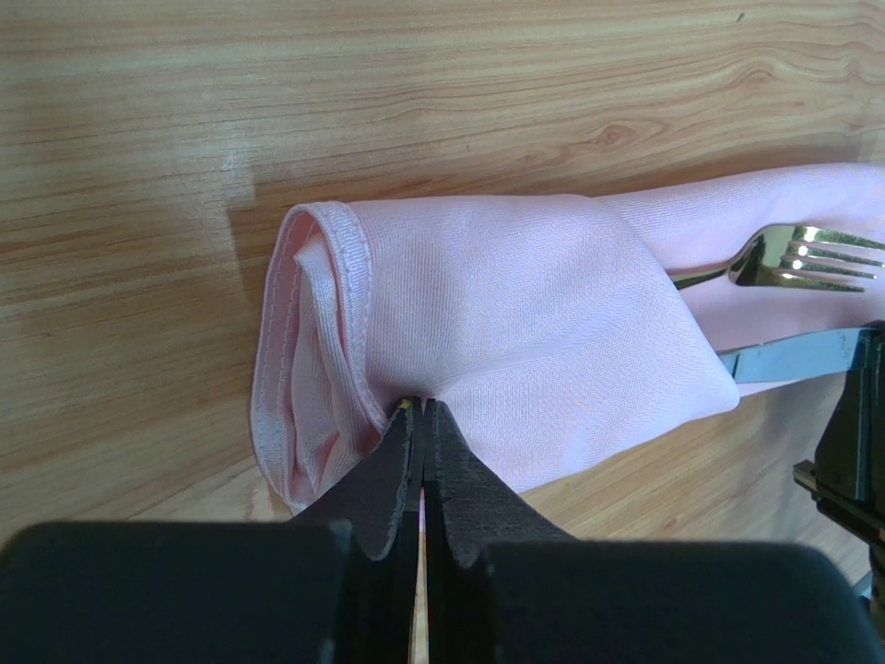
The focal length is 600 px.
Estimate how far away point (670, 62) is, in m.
0.163
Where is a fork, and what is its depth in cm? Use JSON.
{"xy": [772, 261], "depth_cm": 20.0}
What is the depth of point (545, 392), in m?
0.157
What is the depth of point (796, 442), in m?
0.326
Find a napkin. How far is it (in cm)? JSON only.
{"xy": [489, 302], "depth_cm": 13.7}
